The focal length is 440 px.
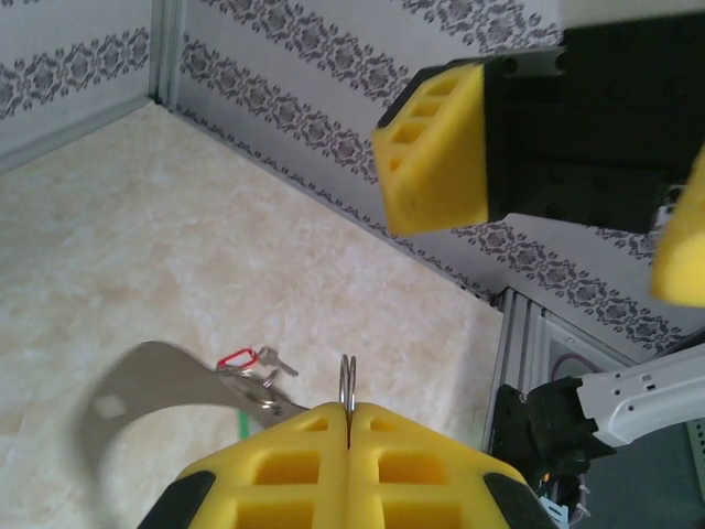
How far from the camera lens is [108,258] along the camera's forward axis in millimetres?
528

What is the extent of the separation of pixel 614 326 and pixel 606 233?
191mm

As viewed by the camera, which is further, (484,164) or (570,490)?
(570,490)

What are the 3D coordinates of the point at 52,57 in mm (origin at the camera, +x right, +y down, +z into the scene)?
(-395, -284, 578)

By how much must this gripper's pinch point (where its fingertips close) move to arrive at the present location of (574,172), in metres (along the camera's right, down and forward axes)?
(0.083, -0.069, 0.064)

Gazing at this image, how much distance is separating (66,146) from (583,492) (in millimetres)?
847

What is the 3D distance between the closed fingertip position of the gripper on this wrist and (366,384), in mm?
469

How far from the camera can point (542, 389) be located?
0.48 metres

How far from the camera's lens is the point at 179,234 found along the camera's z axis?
0.59 m

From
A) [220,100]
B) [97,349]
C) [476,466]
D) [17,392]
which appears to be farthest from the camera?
[220,100]

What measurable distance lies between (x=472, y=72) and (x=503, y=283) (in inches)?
27.17

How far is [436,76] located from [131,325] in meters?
0.45

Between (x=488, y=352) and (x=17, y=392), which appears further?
(x=488, y=352)

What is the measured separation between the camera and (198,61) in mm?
750

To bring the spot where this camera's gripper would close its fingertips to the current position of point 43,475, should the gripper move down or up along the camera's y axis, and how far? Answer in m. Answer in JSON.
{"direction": "down", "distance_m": 0.146}

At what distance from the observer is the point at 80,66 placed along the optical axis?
62.8 centimetres

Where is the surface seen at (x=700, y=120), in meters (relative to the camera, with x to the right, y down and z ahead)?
(0.105, -0.044, 0.127)

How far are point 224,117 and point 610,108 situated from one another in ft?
2.51

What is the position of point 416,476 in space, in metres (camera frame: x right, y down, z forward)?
(0.012, 0.035, 0.073)

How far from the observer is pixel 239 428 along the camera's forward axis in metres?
0.46

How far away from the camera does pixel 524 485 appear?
62 millimetres

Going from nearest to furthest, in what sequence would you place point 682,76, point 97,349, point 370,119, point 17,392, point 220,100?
point 682,76 → point 17,392 → point 97,349 → point 370,119 → point 220,100

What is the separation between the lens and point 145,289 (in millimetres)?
520

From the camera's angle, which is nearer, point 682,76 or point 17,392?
point 682,76

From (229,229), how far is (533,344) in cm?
51.7

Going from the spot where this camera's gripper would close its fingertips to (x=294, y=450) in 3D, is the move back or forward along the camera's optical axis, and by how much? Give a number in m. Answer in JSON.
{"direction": "back", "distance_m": 0.022}

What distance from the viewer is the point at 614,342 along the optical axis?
0.76m
